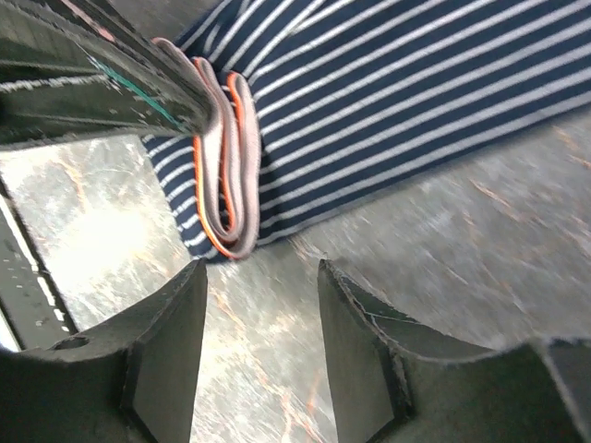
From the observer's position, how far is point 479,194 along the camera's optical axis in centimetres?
14.0

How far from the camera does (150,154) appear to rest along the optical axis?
6.17 inches

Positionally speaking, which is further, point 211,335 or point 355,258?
point 211,335

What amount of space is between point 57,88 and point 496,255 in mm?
157

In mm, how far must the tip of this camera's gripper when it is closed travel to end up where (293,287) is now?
23

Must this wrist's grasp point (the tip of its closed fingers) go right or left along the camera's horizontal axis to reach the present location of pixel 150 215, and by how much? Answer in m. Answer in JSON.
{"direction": "left", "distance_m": 0.056}

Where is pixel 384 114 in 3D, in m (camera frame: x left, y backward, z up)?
(-0.031, -0.142, 0.037)

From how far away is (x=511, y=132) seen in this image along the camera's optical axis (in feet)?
0.436

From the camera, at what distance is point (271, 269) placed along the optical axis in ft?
0.551

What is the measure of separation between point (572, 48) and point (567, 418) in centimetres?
12.9

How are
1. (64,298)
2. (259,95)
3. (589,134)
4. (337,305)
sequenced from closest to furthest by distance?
(337,305) → (589,134) → (259,95) → (64,298)

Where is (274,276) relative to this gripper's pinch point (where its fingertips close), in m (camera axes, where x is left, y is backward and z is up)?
(-0.004, -0.019, -0.006)

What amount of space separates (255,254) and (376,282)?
5.1cm

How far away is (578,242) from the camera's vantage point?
133 millimetres

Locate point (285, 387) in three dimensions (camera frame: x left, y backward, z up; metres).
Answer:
(0.004, -0.174, -0.073)

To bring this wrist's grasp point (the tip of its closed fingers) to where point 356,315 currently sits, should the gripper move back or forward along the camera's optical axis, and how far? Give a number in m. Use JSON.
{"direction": "back", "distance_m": 0.056}

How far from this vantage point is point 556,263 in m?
0.136

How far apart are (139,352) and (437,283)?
0.112 meters

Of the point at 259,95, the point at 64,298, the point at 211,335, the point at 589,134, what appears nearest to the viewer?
the point at 589,134

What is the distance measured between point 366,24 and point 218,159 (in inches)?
2.70

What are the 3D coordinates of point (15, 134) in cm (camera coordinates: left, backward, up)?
(9.6, -13.0, 3.0)

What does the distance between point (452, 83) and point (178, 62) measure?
0.093 meters

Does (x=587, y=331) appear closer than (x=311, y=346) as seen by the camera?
Yes

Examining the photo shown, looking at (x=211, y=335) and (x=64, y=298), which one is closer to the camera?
(x=211, y=335)

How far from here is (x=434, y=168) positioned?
14.3cm

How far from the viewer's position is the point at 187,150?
5.89 inches

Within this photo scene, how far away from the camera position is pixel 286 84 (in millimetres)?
148
